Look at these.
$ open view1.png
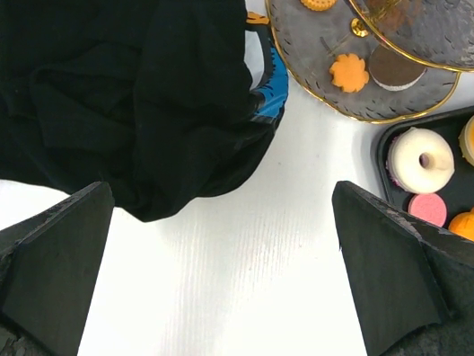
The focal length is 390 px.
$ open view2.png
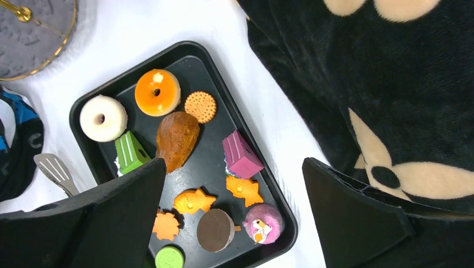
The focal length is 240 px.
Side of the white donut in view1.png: right.
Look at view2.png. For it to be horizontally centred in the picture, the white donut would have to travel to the right.
